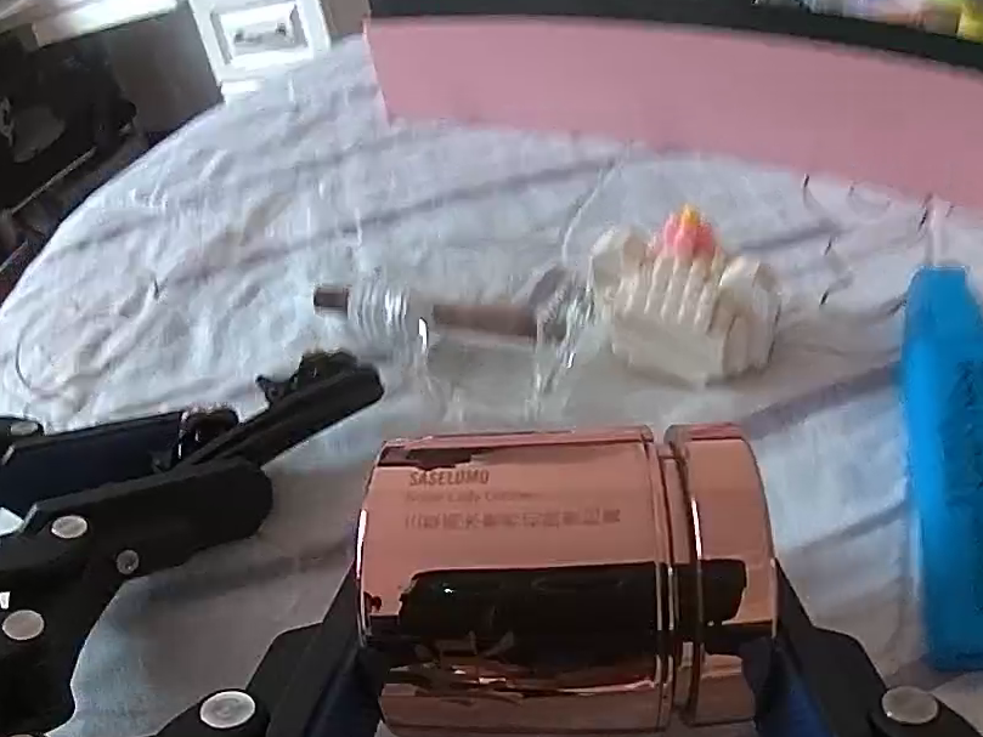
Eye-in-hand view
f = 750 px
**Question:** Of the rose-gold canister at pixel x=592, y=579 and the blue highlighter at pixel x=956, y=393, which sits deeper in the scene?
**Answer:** blue highlighter

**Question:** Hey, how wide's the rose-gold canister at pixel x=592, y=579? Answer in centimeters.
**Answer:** 5.1

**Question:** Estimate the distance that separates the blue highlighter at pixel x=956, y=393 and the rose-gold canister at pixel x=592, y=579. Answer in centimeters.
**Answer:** 10.0

